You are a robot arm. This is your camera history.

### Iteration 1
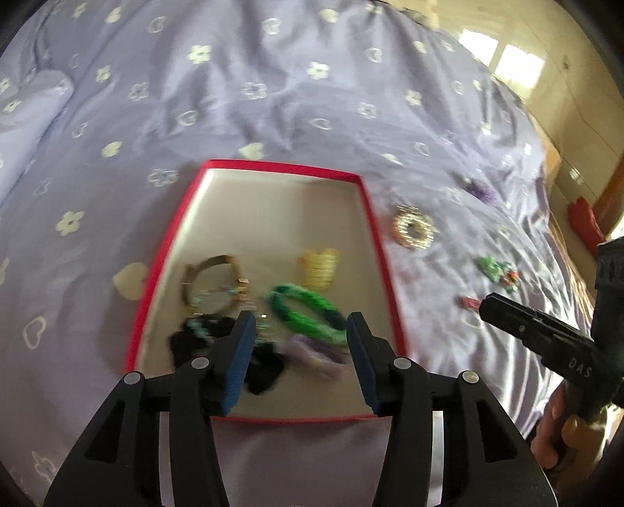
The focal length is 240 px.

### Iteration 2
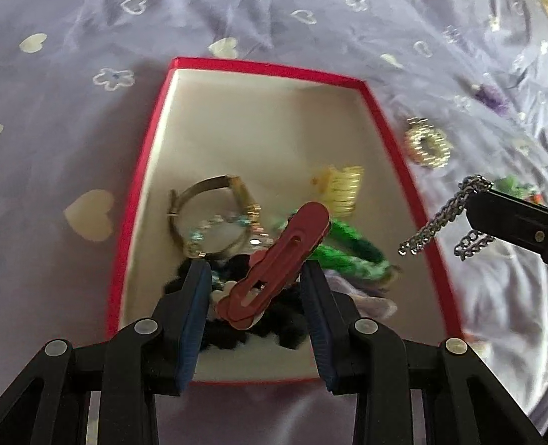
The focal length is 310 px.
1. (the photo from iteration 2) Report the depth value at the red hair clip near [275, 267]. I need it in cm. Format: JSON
{"value_cm": 11.6}
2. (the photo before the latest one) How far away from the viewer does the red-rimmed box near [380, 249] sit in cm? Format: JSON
{"value_cm": 23.4}
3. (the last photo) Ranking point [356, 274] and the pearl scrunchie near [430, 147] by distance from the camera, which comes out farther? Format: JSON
{"value": "pearl scrunchie near [430, 147]"}
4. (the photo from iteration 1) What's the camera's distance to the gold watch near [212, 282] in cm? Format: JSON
{"value_cm": 21.0}
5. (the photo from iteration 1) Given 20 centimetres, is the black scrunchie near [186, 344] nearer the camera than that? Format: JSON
{"value": true}
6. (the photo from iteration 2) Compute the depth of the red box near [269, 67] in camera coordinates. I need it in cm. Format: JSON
{"value_cm": 29.4}
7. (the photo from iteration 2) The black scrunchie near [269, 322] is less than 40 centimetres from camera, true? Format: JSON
{"value": true}
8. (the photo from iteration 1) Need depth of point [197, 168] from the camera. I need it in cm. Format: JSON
{"value_cm": 29.3}
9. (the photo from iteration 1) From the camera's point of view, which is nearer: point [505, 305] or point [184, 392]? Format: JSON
{"value": "point [184, 392]"}
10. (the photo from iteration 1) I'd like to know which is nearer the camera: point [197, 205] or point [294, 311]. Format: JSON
{"value": "point [294, 311]"}
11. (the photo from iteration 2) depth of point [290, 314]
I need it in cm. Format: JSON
{"value_cm": 16.2}
